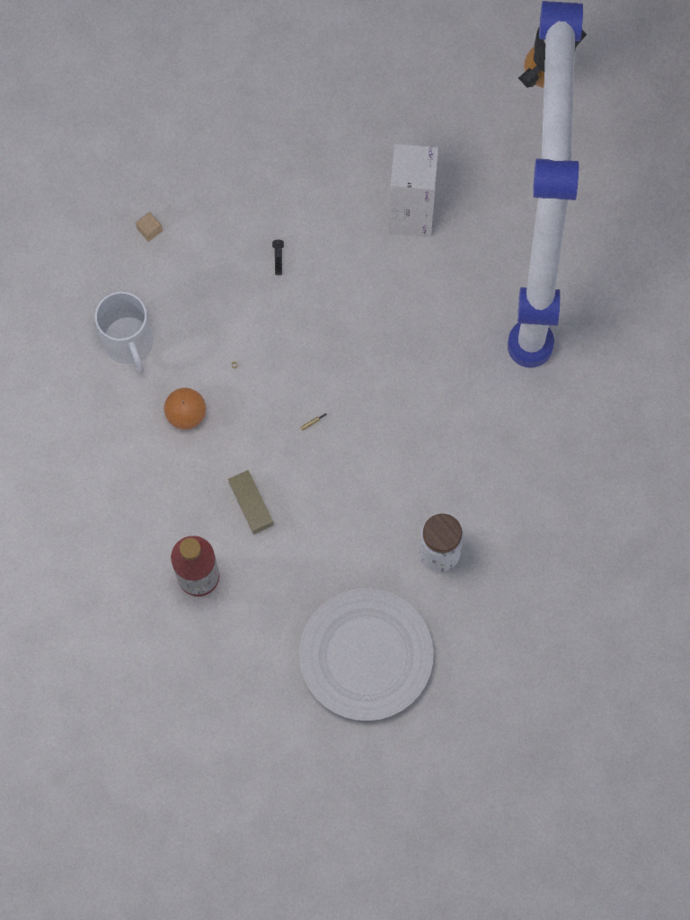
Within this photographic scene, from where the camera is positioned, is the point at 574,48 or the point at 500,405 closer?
the point at 574,48

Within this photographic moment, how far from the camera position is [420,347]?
11.768 feet

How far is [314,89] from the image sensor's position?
3.709 m

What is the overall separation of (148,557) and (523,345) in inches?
26.15

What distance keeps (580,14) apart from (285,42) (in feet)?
2.049

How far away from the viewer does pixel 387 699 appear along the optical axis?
3.424 metres

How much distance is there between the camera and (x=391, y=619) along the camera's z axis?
346.0 centimetres

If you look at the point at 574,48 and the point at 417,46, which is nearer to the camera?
the point at 574,48

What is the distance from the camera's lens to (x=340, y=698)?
342.4 cm

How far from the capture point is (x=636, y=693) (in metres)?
3.434

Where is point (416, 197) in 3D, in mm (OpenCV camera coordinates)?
(109, -401, 3484)

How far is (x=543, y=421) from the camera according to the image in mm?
3552

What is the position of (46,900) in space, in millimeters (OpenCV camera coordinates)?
(-439, 648, 3356)

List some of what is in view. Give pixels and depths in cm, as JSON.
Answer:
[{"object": "block", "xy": [251, 501], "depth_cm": 349.4}, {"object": "jar", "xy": [441, 543], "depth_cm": 336.7}]

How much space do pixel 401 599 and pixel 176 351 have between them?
534 mm

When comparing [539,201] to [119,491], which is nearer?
[539,201]

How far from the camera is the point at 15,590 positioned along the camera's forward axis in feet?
11.431

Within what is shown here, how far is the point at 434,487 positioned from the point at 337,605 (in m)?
0.242
